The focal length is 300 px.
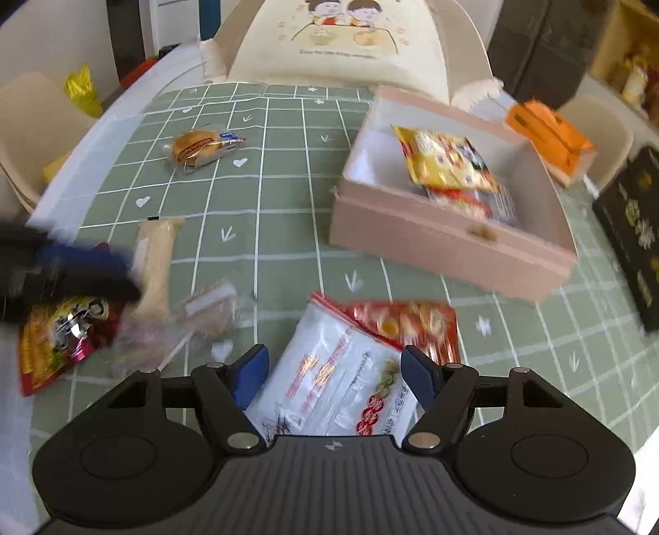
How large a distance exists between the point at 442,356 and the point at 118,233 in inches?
11.25

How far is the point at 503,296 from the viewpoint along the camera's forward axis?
237 millimetres

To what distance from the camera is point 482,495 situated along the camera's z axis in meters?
0.038

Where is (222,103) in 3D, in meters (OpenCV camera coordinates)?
(-0.157, -0.247, 0.368)

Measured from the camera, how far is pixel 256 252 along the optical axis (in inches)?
9.22

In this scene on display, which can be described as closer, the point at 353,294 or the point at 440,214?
the point at 440,214

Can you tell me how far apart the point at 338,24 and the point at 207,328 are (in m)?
0.474

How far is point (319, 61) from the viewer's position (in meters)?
0.390

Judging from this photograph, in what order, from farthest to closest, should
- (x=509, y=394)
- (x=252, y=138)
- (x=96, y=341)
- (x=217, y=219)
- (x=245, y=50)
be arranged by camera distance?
(x=245, y=50)
(x=252, y=138)
(x=217, y=219)
(x=96, y=341)
(x=509, y=394)

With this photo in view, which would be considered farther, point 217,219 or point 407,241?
point 217,219

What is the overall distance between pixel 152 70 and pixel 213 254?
0.605m

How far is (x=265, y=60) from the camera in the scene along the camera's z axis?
395mm

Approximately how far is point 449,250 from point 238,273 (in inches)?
6.20

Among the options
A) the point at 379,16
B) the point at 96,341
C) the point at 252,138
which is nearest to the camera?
the point at 96,341

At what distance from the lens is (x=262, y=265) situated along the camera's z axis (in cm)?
22.8

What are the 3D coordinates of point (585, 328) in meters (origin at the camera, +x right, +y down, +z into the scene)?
(0.253, 0.052, 0.226)

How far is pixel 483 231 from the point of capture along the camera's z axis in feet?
0.633

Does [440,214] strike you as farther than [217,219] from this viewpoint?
No

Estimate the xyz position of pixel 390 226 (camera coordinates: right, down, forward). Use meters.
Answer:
(0.040, -0.035, 0.212)

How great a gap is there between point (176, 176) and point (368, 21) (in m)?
0.382

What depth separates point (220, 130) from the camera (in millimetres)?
327

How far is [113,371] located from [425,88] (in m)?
0.516

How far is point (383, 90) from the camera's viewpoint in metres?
0.295
